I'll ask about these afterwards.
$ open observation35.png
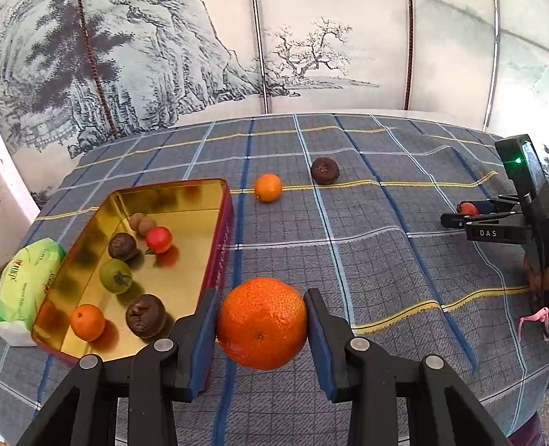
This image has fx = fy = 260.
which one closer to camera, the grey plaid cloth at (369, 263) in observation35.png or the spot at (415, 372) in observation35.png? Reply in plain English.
The spot at (415, 372) in observation35.png, by the look of it.
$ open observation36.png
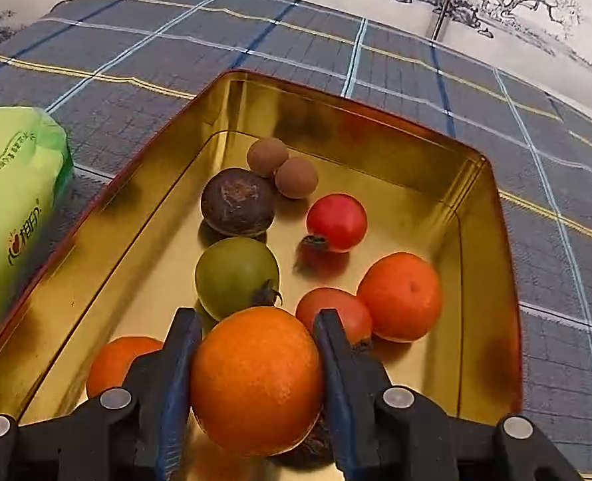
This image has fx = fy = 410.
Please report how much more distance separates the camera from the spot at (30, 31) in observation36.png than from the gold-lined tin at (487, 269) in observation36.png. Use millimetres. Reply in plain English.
My estimate is 140 mm.
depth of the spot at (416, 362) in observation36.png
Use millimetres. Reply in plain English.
Depth: 186 mm.
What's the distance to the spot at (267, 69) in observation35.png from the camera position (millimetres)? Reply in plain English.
670 mm.
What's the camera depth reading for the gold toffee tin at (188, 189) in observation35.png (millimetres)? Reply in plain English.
313 mm from the camera.
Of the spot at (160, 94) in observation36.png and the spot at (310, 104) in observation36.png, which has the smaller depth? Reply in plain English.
The spot at (310, 104) in observation36.png is closer.
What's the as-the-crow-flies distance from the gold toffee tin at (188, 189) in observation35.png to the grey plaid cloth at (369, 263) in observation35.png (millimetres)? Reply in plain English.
It's about 230 mm.
